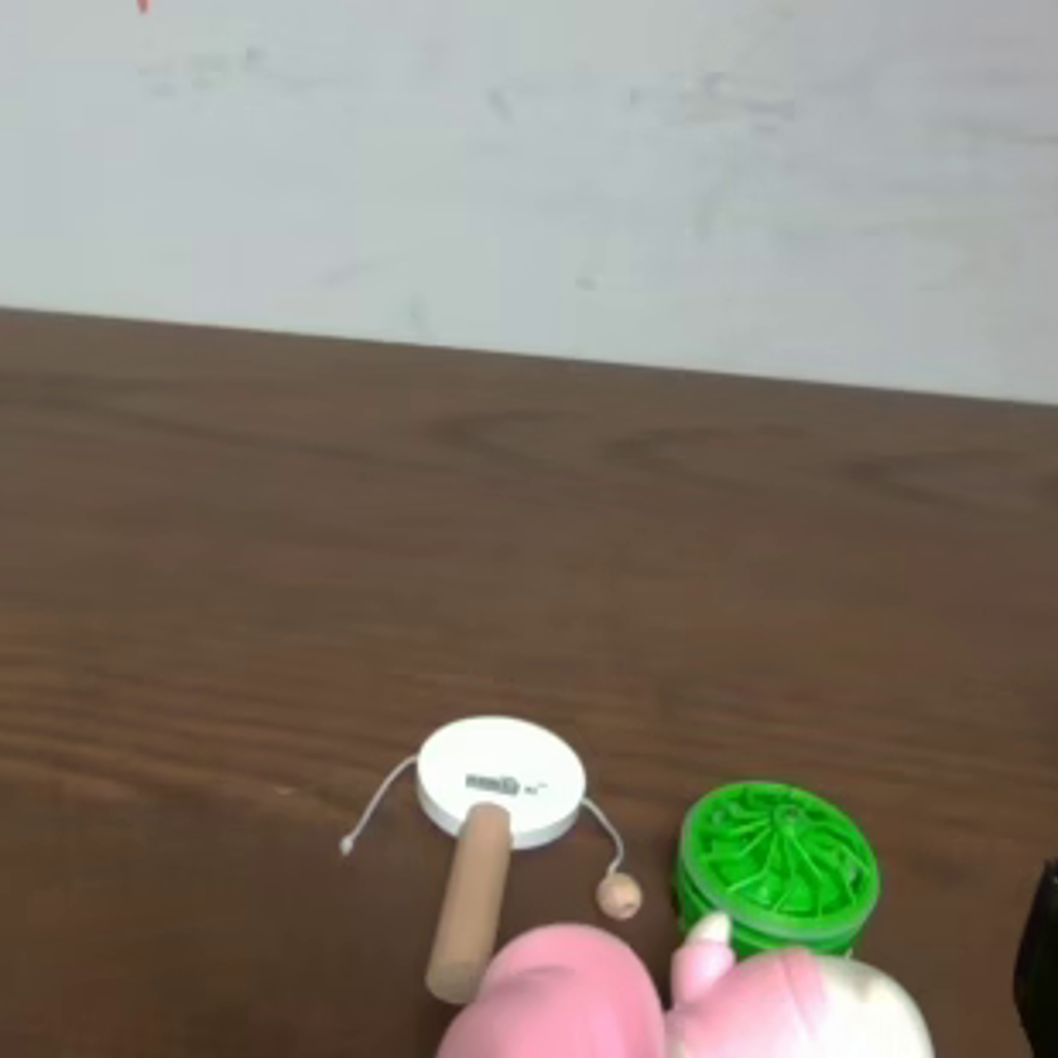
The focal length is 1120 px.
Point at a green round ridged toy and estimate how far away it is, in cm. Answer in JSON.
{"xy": [775, 850], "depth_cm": 29.1}
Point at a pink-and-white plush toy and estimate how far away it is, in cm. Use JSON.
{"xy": [789, 1056], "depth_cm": 22.3}
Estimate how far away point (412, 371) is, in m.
0.592
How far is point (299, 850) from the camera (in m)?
0.312
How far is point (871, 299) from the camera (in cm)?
57.8
